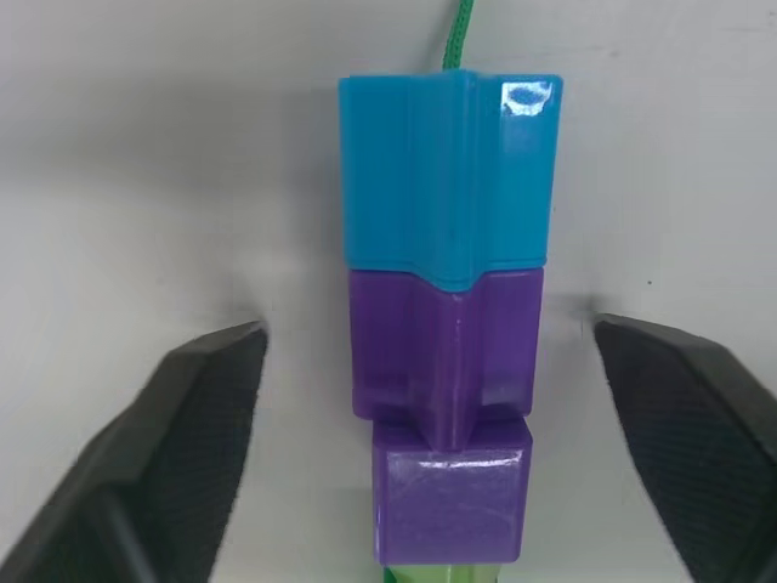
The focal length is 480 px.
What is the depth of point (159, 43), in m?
0.09
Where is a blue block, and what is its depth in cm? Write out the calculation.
Pixel: (449, 151)
Opposite edges: (451, 71), (451, 290)
Span in the image = 290 − 71 = 219 px
Real span ≈ 3.2 cm
Distance from the camera = focal length × real span ÷ span in the image = 480 × 3.2 ÷ 219 = 7.0 cm
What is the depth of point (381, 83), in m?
0.07
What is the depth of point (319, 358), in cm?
10.5
